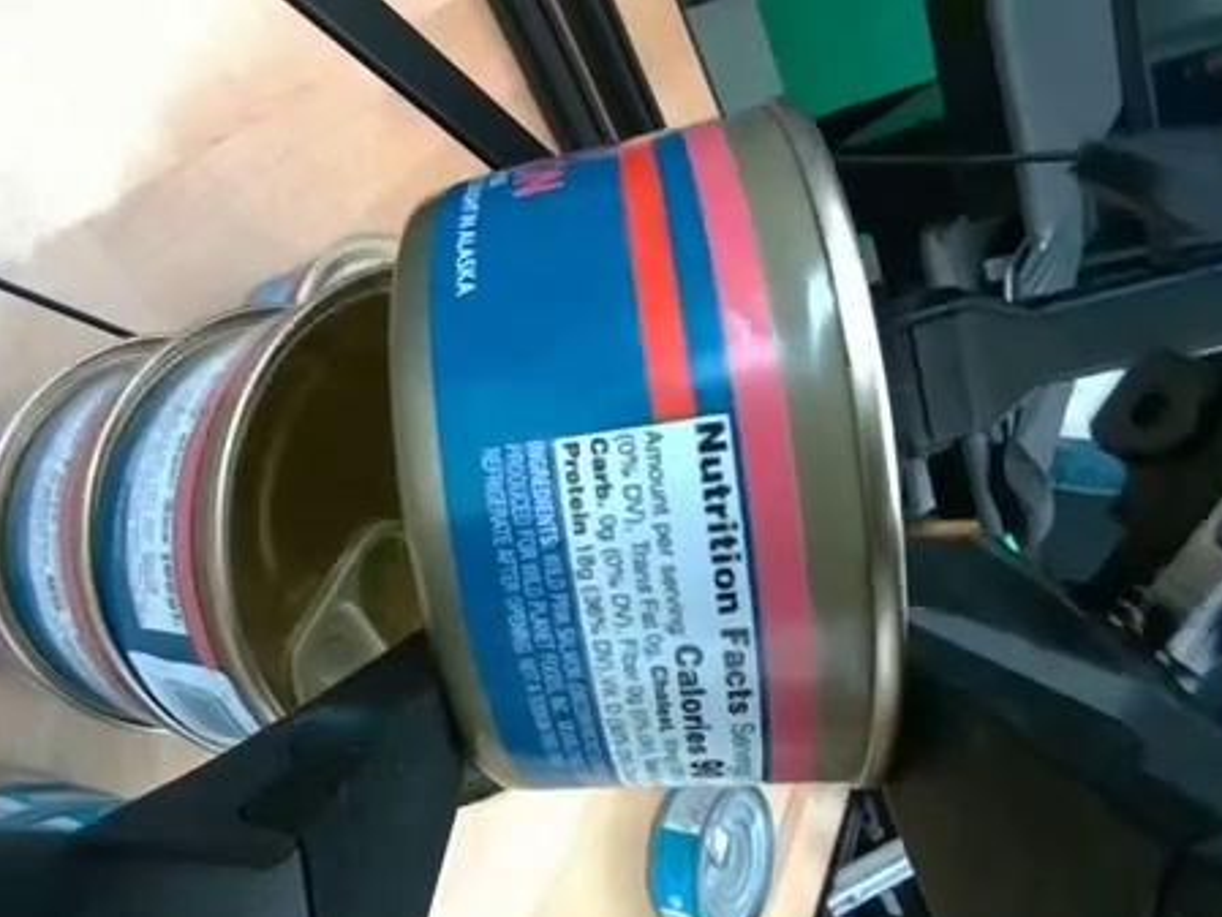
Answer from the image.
How much length does the blue-and-red-labelled tin near (649, 469) have in inches? Just the number.

2.7

Looking at the picture, what's the actual width of the blue-and-red-labelled tin near (649, 469) in inches? Just the number.

1.8

How far is the blue-and-red-labelled tin near (649, 469) from me, looking through this camera in inches? Just the number.

3.2

